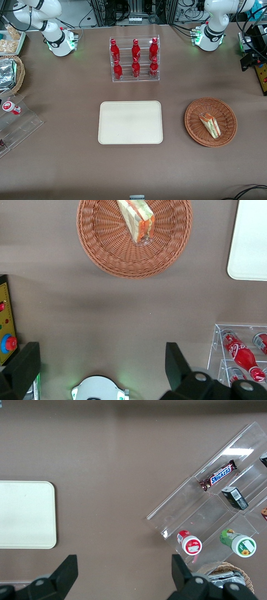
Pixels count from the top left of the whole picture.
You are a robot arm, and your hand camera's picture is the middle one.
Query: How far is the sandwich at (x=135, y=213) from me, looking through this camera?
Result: 48.4 cm.
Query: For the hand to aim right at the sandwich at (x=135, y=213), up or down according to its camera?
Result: Up.
